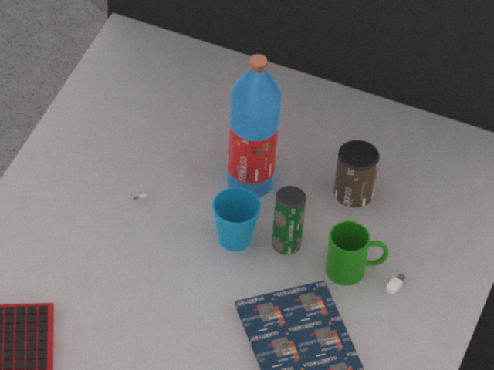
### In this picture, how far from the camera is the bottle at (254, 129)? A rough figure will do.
~3.1m

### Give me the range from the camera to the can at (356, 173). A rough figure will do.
~3.2m

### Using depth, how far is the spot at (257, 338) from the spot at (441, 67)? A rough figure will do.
~0.7m

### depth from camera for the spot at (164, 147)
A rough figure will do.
~3.3m

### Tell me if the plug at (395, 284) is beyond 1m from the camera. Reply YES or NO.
YES

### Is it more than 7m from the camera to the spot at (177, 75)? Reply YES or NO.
NO

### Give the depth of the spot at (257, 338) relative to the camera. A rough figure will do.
~3.0m

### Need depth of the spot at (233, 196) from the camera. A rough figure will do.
~3.2m

